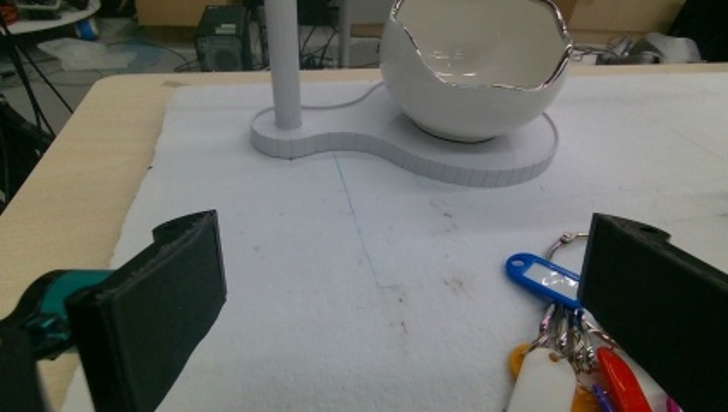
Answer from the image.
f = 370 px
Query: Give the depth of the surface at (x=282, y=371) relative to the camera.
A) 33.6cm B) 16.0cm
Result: B
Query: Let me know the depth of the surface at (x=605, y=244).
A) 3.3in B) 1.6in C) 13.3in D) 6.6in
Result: A
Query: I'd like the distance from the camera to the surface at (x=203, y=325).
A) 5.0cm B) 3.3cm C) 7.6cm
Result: C
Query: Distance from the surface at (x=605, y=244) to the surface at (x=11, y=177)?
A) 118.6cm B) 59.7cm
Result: A
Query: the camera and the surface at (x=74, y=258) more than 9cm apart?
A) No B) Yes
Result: B
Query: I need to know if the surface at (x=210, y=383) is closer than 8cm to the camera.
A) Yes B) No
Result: B
